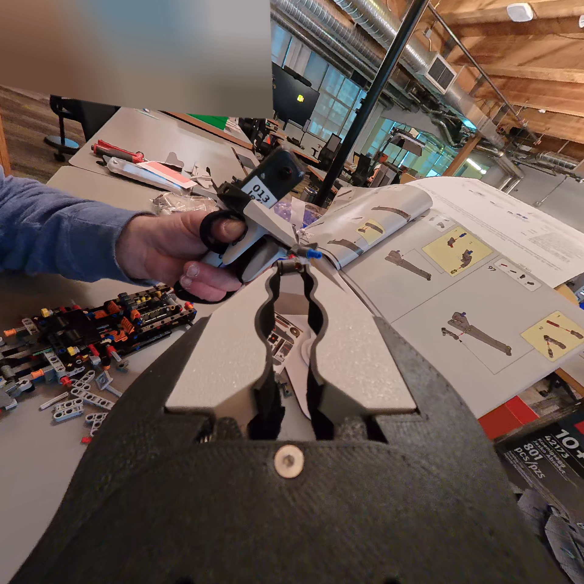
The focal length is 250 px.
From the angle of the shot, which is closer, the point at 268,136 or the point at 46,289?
the point at 46,289

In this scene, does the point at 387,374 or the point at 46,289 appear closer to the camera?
the point at 387,374

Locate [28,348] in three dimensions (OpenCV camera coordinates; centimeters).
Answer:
(-30.2, 6.5, 28.1)

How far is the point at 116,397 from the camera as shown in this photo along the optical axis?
0.954 feet

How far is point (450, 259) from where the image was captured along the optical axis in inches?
13.74

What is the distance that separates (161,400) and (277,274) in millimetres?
79

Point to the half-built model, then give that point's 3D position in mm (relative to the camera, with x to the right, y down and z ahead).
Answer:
(95, 325), at (-248, 42, 308)

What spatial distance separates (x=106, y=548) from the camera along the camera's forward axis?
0.04 metres

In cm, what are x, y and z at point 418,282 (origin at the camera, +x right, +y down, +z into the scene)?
(17.8, -1.3, 34.4)

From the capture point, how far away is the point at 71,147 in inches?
85.47

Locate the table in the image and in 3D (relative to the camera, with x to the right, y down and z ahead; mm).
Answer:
(47,474), at (-223, 166, 223)

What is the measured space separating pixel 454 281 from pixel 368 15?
17.886ft

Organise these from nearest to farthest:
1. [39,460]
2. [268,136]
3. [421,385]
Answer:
1. [421,385]
2. [39,460]
3. [268,136]

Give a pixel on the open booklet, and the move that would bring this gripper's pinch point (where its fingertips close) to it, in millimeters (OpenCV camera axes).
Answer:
(458,284), offset (224, 5, 178)

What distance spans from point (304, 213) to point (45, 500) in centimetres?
64.8

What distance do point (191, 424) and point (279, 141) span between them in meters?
4.80

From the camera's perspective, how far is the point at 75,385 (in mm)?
275

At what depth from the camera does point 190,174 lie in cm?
94.4

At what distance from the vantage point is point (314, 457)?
50 millimetres

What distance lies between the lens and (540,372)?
0.874ft
